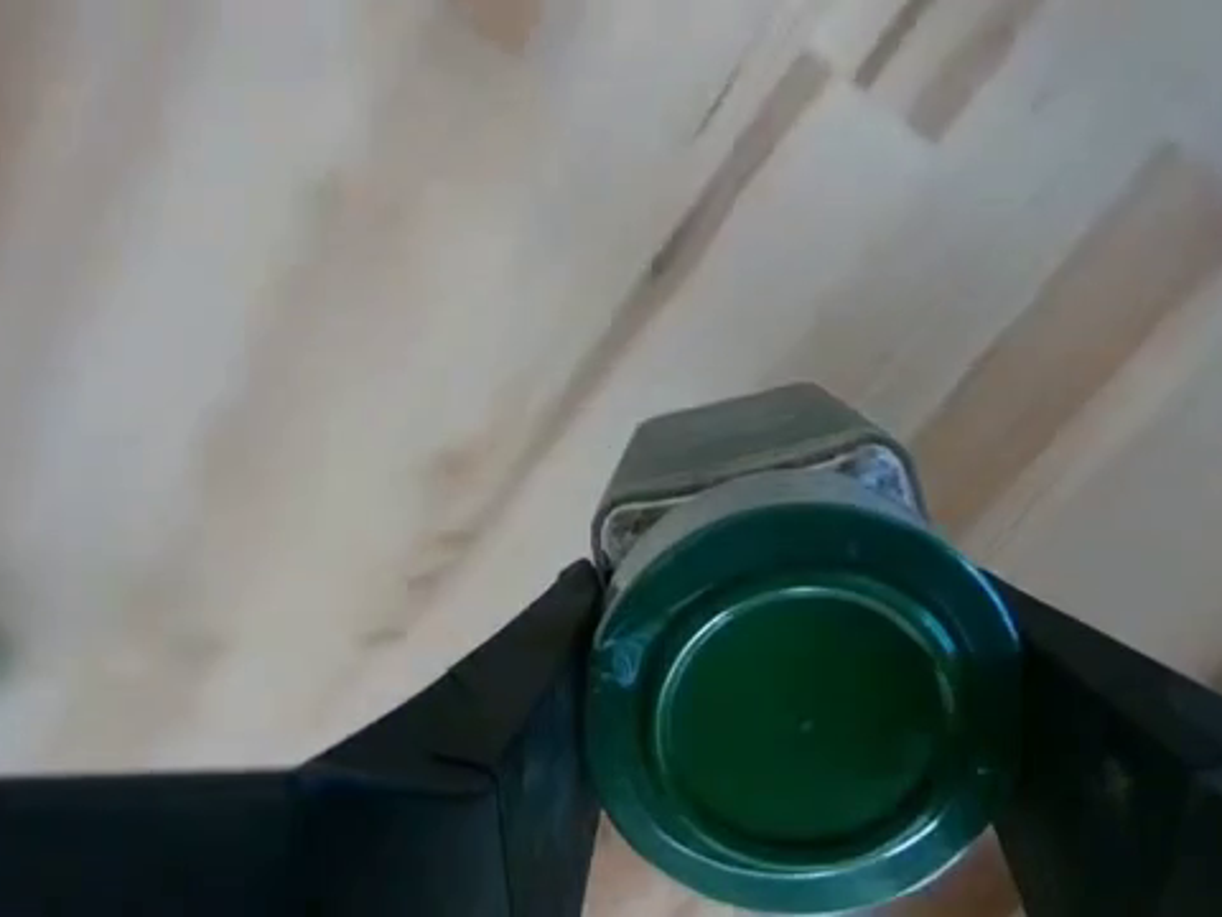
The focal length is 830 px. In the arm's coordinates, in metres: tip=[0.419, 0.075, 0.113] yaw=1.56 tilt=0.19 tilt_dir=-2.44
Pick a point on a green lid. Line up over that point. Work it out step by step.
Green lid: at (803, 709)
Where the gripper would land: (788, 603)
Gap right in the picture ≈ 0.002 m
Gap up in the picture ≈ 0.002 m
Picture right, in the arm's axes = (cos(yaw), sin(yaw)) = (cos(1.56), sin(1.56)) = (0.011, 1.000)
Picture up, in the arm's axes = (-sin(yaw), cos(yaw)) = (-1.000, 0.011)
Move = gap right × picture right + gap up × picture up = 0.002 × (0.011, 1.000) + 0.002 × (-1.000, 0.011) = (-0.002, 0.002) m
Target = tip + move = (0.419, 0.075) + (-0.002, 0.002) = (0.417, 0.077) m
Distance to move = √((-0.002)² + 0.002²) = 0.003 m
Lined up before the move (within 0.02 m)? 0.003 < 0.02, so yes
